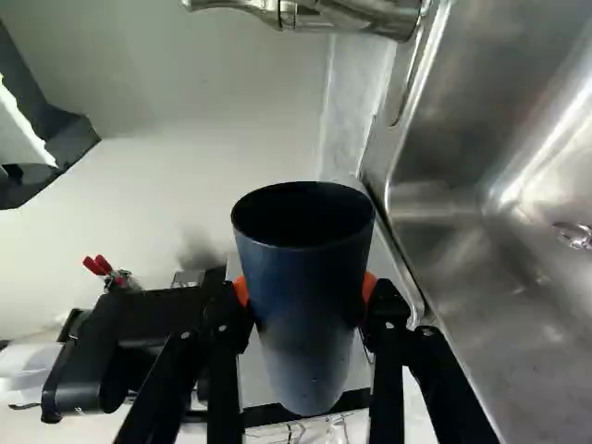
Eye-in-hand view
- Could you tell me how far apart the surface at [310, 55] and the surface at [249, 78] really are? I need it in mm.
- 111 millimeters
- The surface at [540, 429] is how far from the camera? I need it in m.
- 0.193 meters
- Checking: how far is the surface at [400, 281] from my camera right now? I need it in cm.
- 29.5 centimeters
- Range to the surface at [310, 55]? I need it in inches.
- 14.6 inches
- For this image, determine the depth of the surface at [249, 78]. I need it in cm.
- 38.3 centimeters
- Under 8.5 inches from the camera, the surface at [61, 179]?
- no
